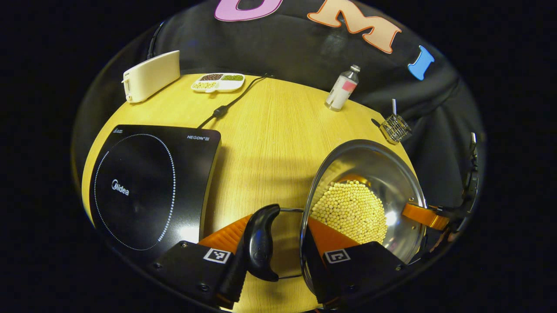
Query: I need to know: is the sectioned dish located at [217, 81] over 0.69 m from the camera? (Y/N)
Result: N.
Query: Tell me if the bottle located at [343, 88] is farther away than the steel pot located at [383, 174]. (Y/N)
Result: Y.
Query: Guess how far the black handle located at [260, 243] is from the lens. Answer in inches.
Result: Roughly 3.6 in from the viewpoint.
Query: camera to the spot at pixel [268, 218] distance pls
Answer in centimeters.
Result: That's 12.0 cm.
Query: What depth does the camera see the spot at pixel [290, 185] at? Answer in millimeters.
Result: Close to 218 mm.
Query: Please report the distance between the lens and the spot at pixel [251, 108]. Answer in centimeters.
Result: The camera is 31.0 cm from the spot at pixel [251, 108].
